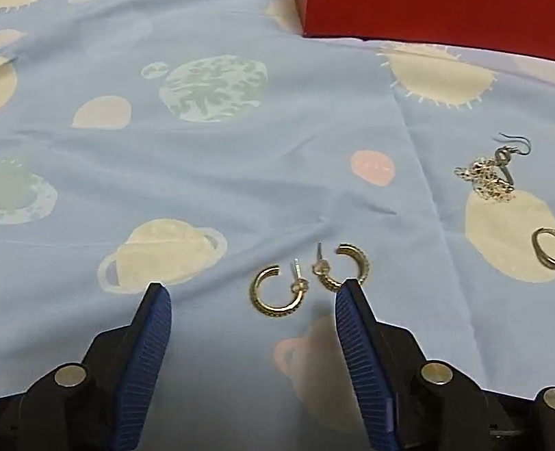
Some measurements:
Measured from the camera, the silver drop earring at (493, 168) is 17.5 cm away.
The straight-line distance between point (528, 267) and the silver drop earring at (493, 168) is 5.1 cm.
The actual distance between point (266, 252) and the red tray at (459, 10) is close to 17.8 cm.
